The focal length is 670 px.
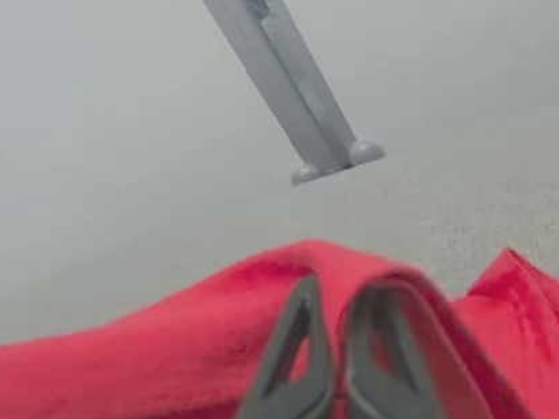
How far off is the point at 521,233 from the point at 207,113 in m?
0.528

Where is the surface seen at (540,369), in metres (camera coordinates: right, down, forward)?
(0.092, 0.057, 0.233)

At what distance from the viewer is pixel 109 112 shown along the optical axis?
825 millimetres

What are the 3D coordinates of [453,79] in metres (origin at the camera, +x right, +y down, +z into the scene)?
(0.182, -0.134, 0.687)

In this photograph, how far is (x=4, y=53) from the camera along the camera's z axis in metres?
0.807

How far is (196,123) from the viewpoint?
2.626 feet

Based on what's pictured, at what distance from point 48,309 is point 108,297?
0.070 m

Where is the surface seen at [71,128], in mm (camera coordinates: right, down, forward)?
(-257, -99, 855)

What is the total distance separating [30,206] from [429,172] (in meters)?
0.709

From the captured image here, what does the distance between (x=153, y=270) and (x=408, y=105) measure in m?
0.367

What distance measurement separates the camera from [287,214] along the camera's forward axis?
456 mm

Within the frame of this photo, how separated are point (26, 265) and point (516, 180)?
0.864 metres

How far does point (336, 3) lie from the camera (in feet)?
2.201

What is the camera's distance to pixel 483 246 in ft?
1.046

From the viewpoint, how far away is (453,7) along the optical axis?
63.7 cm

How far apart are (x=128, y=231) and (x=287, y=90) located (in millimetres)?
335

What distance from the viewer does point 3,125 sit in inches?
34.63

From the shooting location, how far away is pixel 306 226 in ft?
1.381
